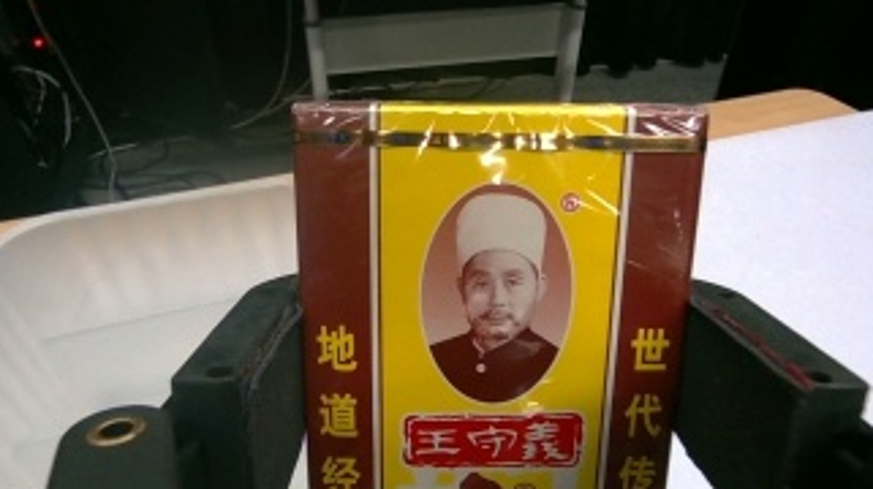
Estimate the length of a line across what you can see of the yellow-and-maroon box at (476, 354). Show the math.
True size ≈ 5.4 cm
Endpoints: (308, 354), (678, 354)
Size in the image = 678 − 308 = 370 px
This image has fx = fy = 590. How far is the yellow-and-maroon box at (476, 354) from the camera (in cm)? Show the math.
Distance = focal length × true size ÷ size in the image = 590 × 5.4 ÷ 370 = 8.6 cm
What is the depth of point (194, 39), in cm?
132.0
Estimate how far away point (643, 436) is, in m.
0.089
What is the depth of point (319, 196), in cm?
8.1
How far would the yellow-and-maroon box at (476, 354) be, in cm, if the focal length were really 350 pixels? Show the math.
Distance = focal length × true size ÷ size in the image = 350 × 5.4 ÷ 370 = 5.1 cm
